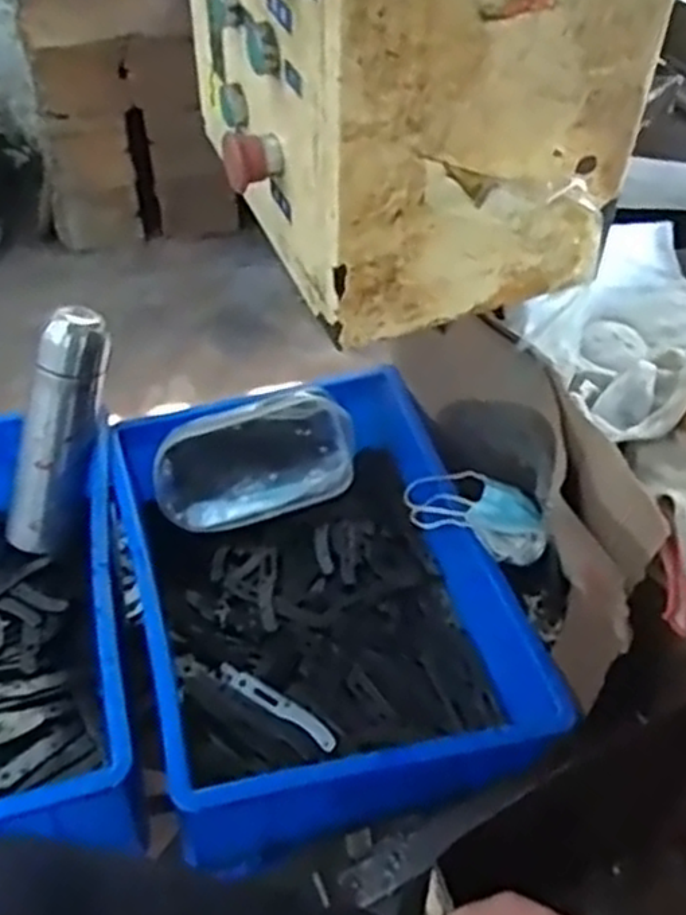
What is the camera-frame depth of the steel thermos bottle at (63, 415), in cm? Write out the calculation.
Opposite edges: (84, 307), (35, 555)
Actual size across the line of sight ≈ 23.8 cm
Size in the image = √((84 - 35)² + (555 - 307)²) = 253 px
Focal length ≈ 880 px
Depth = focal length × actual size / size in the image = 880 × 23.8 / 253 = 82.8 cm
